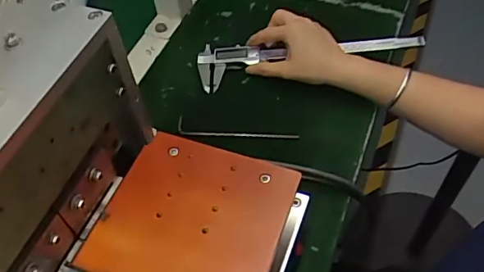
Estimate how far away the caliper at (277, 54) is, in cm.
61.8
